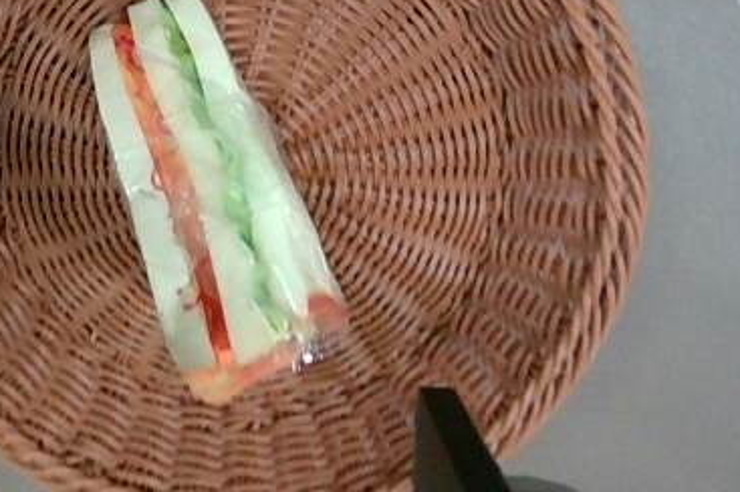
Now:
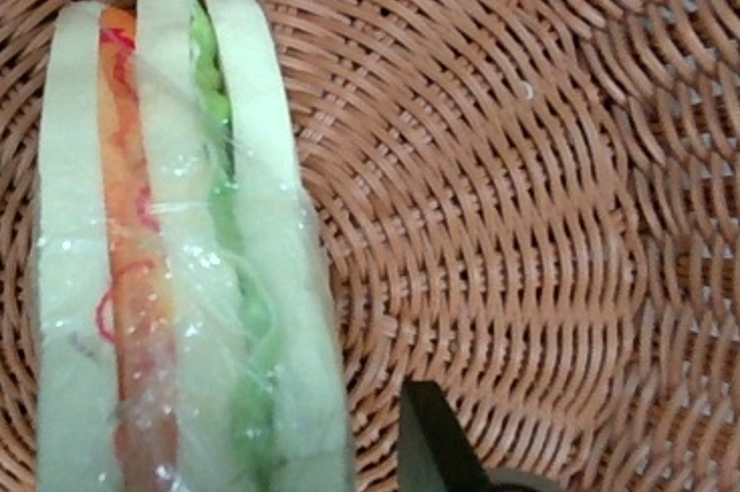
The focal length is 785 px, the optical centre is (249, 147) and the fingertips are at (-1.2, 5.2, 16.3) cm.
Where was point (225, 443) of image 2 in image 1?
[223, 216]
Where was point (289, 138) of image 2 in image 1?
[229, 66]
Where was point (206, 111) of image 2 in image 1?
[180, 65]
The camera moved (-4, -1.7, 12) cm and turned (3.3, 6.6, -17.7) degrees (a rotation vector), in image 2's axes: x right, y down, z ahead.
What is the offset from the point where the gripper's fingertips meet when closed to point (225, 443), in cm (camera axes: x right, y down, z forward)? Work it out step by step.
Same point in image 1: (223, 216)
Lens distortion: small
Corrected for the turn = (223, 216) rotated by (-3.3, -6.6, 17.7) degrees = (105, 237)
Shift in y = 237 - 443 = -206 px
Pixels from centre = 237 - 147 = 90 px
Depth = (focal length * move down - pixels from centre * move ahead) / shift = (785 * (-1.7) - 90 * 12) / (-206) = (-1334.5 - 1080) / (-206) = -2414.5 / (-206) = 11.7 cm
Right of the camera = (x - centre x) * depth / focal length = (225 - 249) * 11.7 / 785 = -0.4 cm
Down from the camera = (y - centre y) * depth / focal length = (443 - 147) * 11.7 / 785 = 4.4 cm
From the fingertips = (right, down, depth) - fingertips = (-0.4, 4.4, 11.7) - (-1.2, 5.2, 16.3) = (0.8, -0.8, -4.6) cm
Is that point where the fingertips would close? maybe
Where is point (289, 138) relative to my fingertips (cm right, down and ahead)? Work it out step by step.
Same point in image 1: (229, 66)
Lens distortion: small
Corrected for the turn = (229, 66) rotated by (-3.3, -6.6, 17.7) degrees = (158, 94)
Shift in x = 158 - 289 = -131 px
Pixels from centre = 158 - 249 = -91 px
Depth = (focal length * move right - pixels from centre * move ahead) / shift = (785 * (-4) - (-91) * 12) / (-131) = (-3140 - (-1092)) / (-131) = -2048 / (-131) = 15.6 cm
Right of the camera = (x - centre x) * depth / focal length = (289 - 249) * 15.6 / 785 = 0.8 cm
Down from the camera = (y - centre y) * depth / focal length = (138 - 147) * 15.6 / 785 = -0.2 cm
From the fingertips = (right, down, depth) - fingertips = (0.8, -0.2, 15.6) - (-1.2, 5.2, 16.3) = (2.0, -5.4, -0.7) cm
Is that point where the fingertips would close? no
